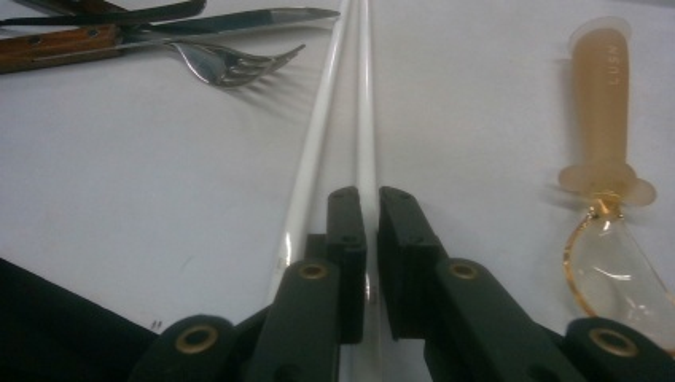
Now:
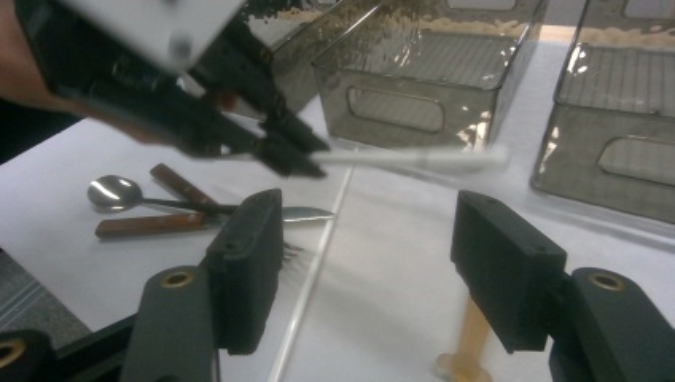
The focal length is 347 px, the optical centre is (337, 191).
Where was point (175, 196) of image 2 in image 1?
[56, 15]
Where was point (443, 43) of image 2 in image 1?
out of view
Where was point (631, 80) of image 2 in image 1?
out of view
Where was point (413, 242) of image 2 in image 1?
[470, 44]
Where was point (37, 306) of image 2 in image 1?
out of view
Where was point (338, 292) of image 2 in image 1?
[372, 116]
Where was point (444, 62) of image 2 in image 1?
out of view
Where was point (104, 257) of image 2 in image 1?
out of view
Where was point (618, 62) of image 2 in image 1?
out of view
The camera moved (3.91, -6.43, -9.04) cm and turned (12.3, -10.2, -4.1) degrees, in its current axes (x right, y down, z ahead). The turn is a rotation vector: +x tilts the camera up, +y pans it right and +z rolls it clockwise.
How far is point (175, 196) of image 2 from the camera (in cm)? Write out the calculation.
In image 1: (56, 15)
Lens distortion: small
Without the rotation = (56, 15) rotated by (-12.3, 10.2, 4.1) degrees = (171, 100)
Shift in y = 100 - 196 = -96 px
Pixels from centre = 100 - 191 = -91 px
Depth = (focal length · move down - pixels from centre · move ahead) / shift = (347 · (-6.43) - (-91) · (-9.04)) / (-96) = (-2231.21 - 822.64) / (-96) = -3053.85 / (-96) = 31.8 cm
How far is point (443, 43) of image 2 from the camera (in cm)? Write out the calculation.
In image 1: out of view, so can't triangulate
Depth by eye ≈ 44.5 cm
